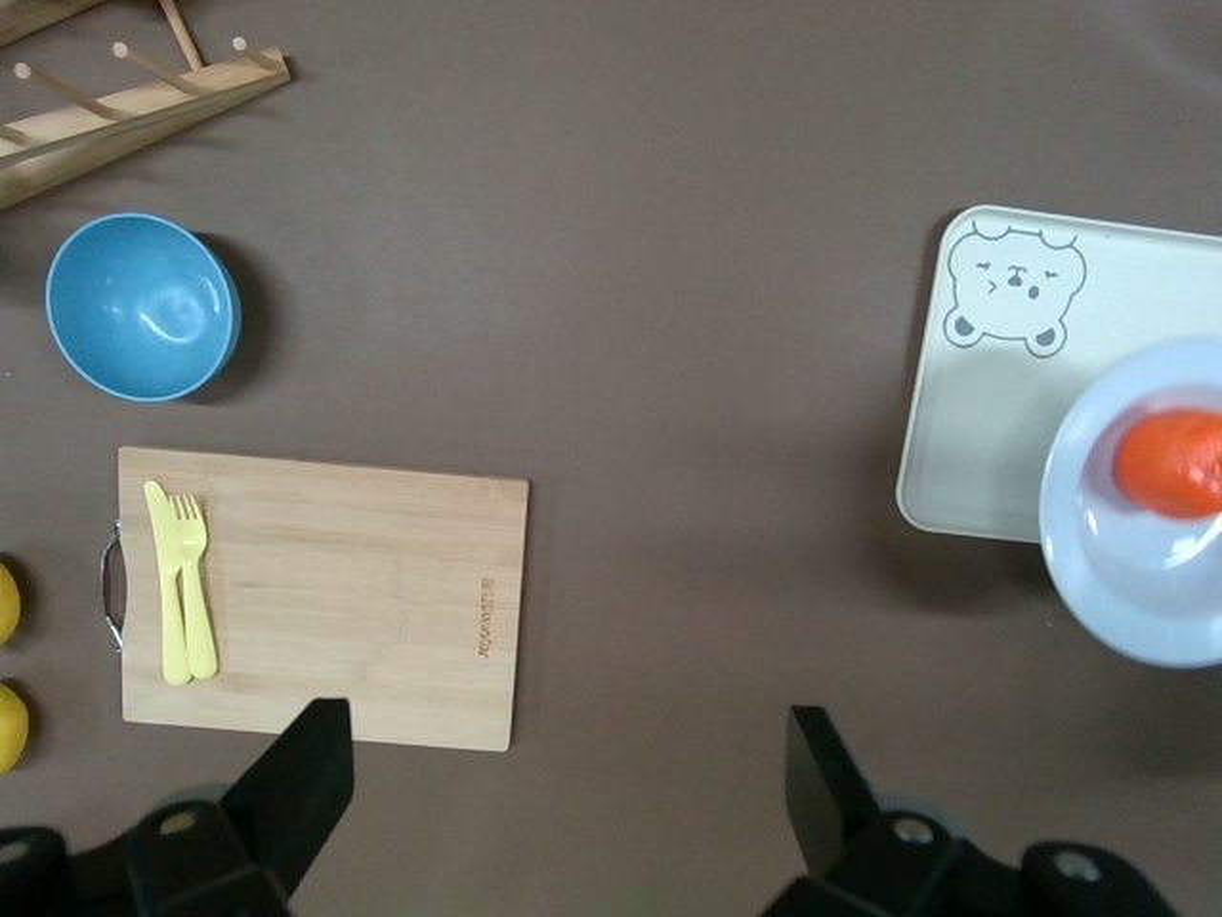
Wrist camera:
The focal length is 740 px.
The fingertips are 18 in off the table.
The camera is 24 in above the table.
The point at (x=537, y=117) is 0 in above the table.
